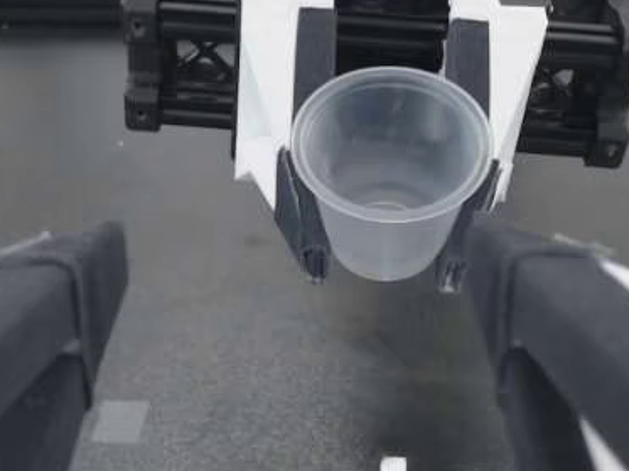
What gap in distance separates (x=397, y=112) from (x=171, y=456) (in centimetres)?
19.5

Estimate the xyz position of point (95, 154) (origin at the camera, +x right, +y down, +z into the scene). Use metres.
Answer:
(-0.119, -0.044, 0.578)

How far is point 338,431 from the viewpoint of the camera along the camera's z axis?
0.415 metres

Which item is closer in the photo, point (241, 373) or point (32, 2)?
point (241, 373)

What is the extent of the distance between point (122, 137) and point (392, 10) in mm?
299

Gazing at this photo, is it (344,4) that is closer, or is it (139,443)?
(344,4)

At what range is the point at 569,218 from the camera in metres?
0.521

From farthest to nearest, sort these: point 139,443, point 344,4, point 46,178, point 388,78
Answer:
point 46,178 > point 139,443 > point 344,4 > point 388,78

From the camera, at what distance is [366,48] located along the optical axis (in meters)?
0.317

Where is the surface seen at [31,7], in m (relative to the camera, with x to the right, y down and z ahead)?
(-0.184, -0.149, 0.694)

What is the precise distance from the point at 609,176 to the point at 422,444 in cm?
20.8

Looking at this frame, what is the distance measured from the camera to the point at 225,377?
44.0 cm

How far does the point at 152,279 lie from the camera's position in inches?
19.37

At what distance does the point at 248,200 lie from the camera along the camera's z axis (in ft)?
1.770

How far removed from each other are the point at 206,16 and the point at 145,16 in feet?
0.057

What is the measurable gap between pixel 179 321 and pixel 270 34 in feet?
0.679

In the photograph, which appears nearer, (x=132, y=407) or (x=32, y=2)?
(x=132, y=407)

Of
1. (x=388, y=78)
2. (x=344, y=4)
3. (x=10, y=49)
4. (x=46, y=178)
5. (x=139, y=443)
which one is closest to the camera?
(x=388, y=78)

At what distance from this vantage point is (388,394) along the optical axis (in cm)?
43.1

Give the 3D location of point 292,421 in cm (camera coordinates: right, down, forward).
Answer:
(-0.9, 7.3, 41.9)

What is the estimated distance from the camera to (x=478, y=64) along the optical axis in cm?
29.1

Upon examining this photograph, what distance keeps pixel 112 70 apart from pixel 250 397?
0.957ft

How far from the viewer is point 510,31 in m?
0.295
